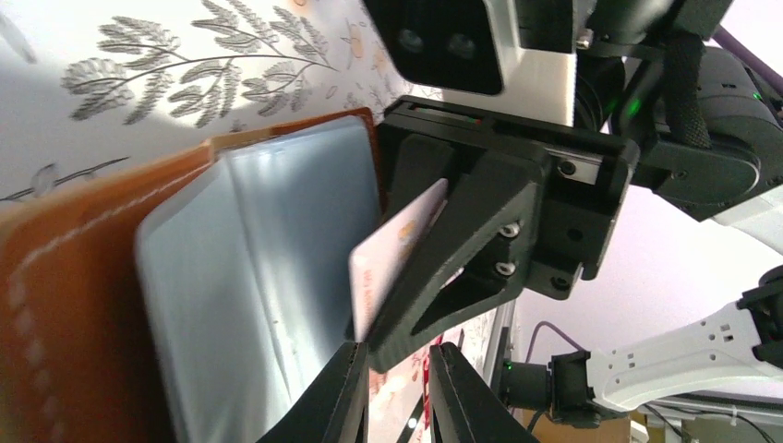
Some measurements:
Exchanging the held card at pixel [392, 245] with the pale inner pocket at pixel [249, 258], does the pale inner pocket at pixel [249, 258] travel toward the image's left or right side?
right
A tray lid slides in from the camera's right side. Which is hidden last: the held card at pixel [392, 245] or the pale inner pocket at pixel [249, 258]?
the pale inner pocket
